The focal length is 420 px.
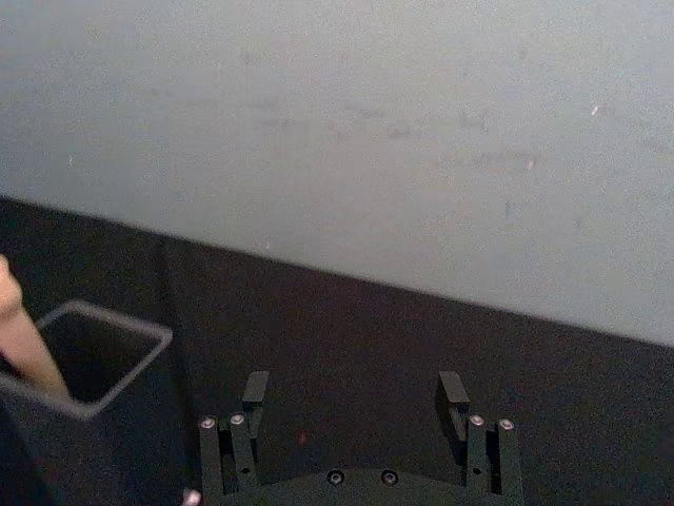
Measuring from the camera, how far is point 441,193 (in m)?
0.409

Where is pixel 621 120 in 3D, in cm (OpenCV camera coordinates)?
(23.3, -10.7, 33.3)

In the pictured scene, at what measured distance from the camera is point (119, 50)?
449 millimetres

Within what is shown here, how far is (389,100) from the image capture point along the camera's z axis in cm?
38.4

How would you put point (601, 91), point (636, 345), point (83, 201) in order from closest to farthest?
point (601, 91) < point (636, 345) < point (83, 201)

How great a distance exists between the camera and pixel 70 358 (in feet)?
0.691

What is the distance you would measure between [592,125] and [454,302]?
0.669ft

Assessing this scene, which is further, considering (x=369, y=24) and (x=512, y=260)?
(x=512, y=260)

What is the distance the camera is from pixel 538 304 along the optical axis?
0.431m

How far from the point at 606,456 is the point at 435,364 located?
0.443 ft

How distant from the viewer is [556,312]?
1.410ft

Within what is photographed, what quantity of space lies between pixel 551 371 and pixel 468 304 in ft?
0.338

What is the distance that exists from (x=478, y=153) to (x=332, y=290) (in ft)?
0.657

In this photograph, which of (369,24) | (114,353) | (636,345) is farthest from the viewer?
(636,345)

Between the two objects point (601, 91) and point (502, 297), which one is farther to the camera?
point (502, 297)

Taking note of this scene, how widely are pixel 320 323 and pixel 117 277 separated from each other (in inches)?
9.15

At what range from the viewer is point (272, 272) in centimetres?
47.2

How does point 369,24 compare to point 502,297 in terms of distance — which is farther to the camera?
point 502,297

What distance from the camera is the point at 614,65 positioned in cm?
31.7

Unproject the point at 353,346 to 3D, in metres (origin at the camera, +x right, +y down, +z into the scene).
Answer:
(0.017, 0.084, 0.377)

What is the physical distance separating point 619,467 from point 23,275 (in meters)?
0.575

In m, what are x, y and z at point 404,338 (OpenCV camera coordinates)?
(0.066, 0.080, 0.388)

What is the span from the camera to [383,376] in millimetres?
348
